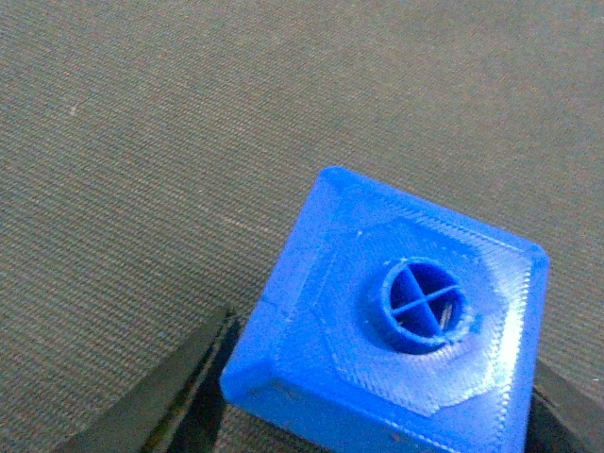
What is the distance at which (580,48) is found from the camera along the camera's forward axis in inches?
8.21

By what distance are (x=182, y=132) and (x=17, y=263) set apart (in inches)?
2.95

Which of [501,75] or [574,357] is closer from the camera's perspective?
[574,357]

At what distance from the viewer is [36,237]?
0.131m

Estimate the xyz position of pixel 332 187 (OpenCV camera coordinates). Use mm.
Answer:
(5, -10, 80)

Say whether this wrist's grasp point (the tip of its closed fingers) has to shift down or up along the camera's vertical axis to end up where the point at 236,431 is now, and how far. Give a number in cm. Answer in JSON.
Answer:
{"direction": "down", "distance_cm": 3.6}

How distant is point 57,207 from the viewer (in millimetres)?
136

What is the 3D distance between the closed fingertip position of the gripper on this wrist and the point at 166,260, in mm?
68

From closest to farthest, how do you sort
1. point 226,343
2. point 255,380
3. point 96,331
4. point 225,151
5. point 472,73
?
point 255,380, point 226,343, point 96,331, point 225,151, point 472,73

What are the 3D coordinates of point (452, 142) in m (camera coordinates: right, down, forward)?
(0.064, -0.040, 0.167)

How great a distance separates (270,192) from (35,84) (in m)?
0.109

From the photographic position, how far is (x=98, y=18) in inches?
6.91

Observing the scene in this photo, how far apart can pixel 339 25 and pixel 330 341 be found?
7.11 inches

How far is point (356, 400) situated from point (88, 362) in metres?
0.095

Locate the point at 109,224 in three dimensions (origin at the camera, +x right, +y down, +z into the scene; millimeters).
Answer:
(-71, -3, 135)

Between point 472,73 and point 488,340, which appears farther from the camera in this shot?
point 472,73

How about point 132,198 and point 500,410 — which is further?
point 132,198

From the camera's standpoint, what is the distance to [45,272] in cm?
12.6

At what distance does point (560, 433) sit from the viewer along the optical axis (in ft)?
0.209

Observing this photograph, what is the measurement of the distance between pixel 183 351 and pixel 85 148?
0.357ft

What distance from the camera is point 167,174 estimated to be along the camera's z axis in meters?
0.146

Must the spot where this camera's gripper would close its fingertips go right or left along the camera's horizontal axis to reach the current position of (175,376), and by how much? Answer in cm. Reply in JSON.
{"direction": "left", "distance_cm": 3.4}

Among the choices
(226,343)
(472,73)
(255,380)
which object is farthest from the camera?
(472,73)

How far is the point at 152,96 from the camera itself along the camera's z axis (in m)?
0.160

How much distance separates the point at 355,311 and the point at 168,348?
7.5 centimetres

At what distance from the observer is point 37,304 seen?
122 millimetres

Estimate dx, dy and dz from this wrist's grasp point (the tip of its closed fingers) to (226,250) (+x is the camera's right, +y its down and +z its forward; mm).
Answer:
(-38, -17, 34)
